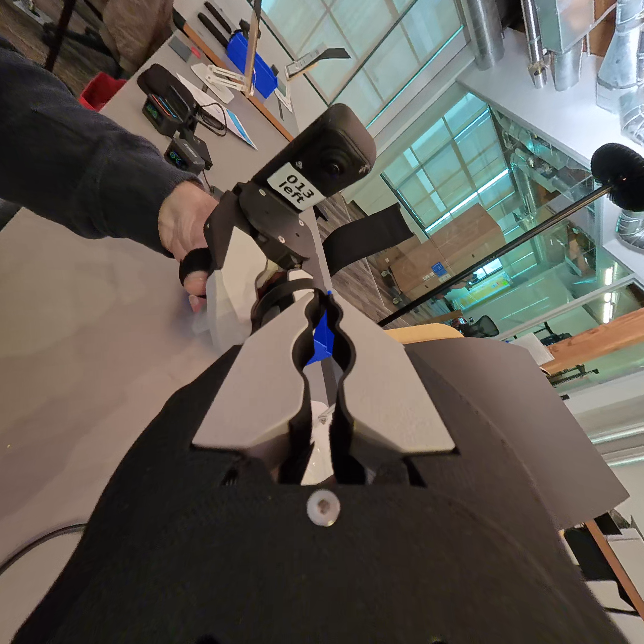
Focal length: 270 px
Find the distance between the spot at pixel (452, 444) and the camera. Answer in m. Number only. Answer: 0.065
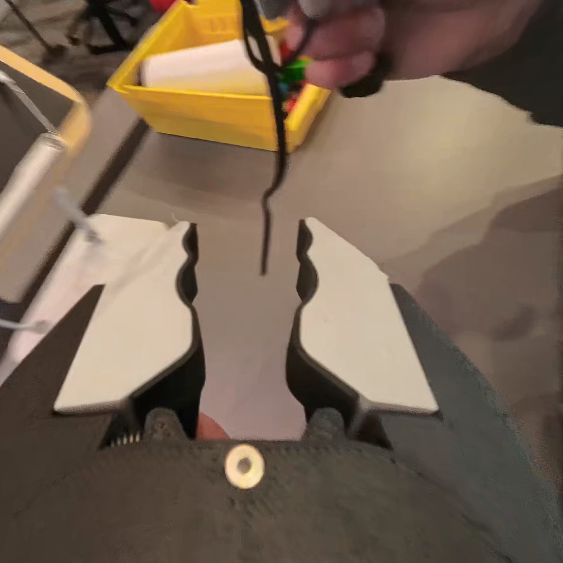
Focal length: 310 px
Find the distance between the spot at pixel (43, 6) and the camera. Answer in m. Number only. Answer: 2.884
